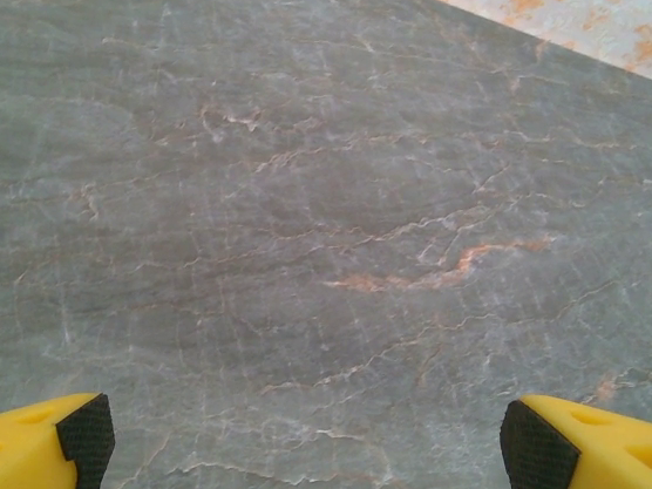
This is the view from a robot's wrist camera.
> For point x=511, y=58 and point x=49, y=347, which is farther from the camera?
point x=511, y=58
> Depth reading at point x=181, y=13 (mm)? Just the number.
324
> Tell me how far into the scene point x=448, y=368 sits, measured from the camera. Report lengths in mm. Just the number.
261
